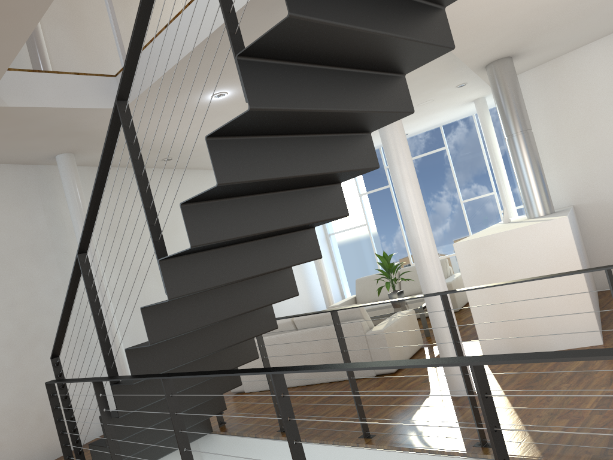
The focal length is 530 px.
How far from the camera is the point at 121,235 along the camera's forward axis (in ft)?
17.2

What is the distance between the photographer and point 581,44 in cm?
464

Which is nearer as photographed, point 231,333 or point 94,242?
point 231,333

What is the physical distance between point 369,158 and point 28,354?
329 cm

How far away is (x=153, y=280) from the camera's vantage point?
5.47 metres

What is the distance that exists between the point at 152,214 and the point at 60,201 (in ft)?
10.1

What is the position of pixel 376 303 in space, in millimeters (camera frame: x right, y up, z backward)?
(347, -299, -2643)

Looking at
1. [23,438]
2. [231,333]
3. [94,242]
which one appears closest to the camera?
[231,333]

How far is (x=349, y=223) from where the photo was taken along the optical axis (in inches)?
351

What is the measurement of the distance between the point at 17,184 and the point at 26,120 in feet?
3.40

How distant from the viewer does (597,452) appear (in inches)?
80.9

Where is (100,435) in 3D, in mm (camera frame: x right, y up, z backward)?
(-1756, -1637, -4532)

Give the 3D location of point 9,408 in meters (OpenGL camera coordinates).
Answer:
(-2.21, -1.22, -3.95)

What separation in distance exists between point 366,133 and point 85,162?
11.3 ft

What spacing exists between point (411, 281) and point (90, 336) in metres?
3.77

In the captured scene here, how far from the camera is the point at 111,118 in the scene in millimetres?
2171

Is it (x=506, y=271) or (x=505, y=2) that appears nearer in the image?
(x=505, y=2)

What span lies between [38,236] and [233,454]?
247cm

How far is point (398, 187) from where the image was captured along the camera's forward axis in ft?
10.3

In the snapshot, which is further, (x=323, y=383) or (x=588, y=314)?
(x=323, y=383)

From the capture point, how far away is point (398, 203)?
3185 mm

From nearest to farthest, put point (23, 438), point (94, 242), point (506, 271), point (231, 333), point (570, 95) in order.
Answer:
point (231, 333) → point (506, 271) → point (23, 438) → point (94, 242) → point (570, 95)

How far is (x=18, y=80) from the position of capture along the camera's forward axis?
338 centimetres
